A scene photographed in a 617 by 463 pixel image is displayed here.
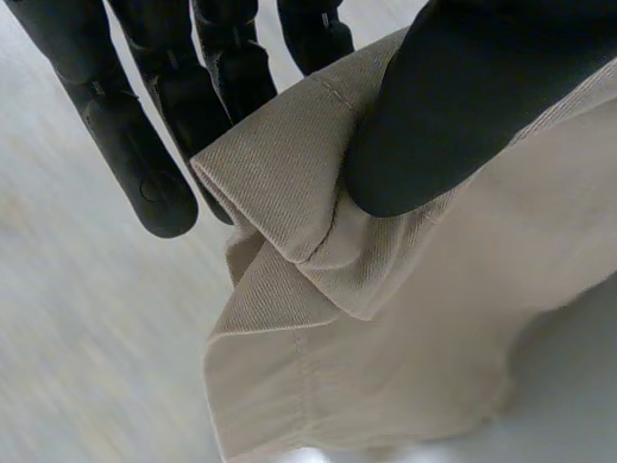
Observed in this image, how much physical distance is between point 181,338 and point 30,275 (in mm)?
174

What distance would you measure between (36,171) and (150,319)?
0.681 feet

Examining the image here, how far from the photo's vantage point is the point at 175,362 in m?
0.514

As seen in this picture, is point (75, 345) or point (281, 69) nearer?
point (75, 345)

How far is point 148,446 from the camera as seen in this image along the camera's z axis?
0.489 m

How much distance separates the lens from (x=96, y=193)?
521 mm

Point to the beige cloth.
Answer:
[386, 333]

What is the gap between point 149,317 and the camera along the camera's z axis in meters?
0.514

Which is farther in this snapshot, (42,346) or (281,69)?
(281,69)

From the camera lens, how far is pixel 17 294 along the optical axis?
0.477 m

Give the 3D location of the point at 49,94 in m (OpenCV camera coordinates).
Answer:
(-0.300, -0.158, 0.525)

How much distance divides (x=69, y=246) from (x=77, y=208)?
0.044m

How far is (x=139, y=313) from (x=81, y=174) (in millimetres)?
171

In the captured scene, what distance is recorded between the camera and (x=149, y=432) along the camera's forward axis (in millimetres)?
492

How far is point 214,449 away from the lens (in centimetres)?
50.9

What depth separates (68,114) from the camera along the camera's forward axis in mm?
527

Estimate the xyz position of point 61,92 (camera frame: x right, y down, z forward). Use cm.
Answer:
(-28.8, -16.2, 53.0)
